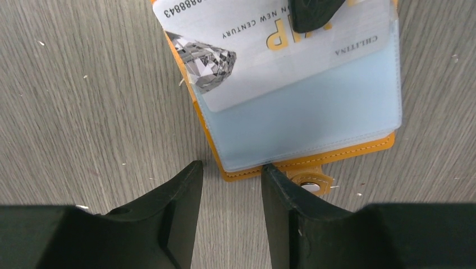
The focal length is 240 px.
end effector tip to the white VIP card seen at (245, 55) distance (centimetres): 6.9
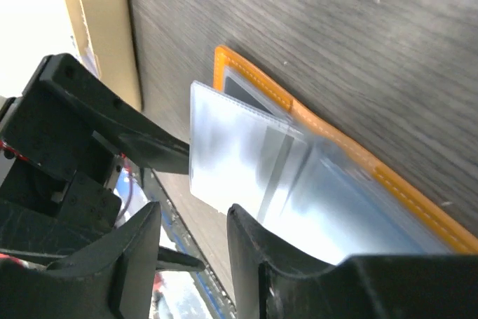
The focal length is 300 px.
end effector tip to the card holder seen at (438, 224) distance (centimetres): 9.6
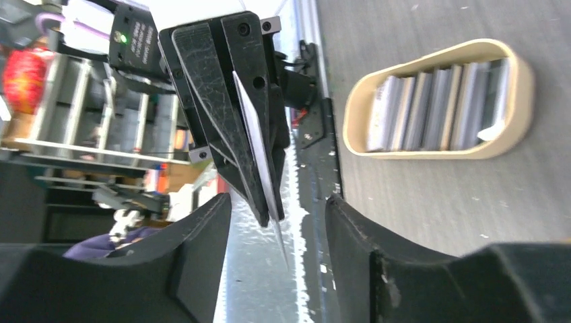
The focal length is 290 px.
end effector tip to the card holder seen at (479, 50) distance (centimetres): 24.3
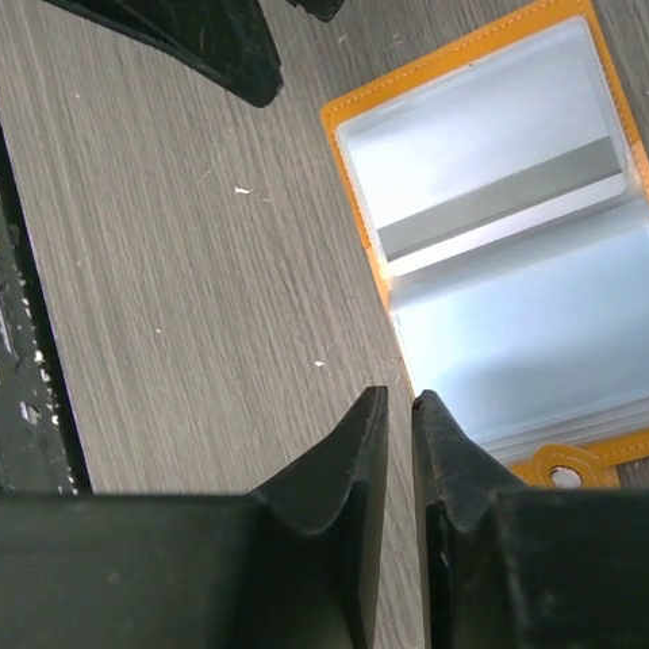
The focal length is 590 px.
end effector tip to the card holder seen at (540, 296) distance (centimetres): 7.3
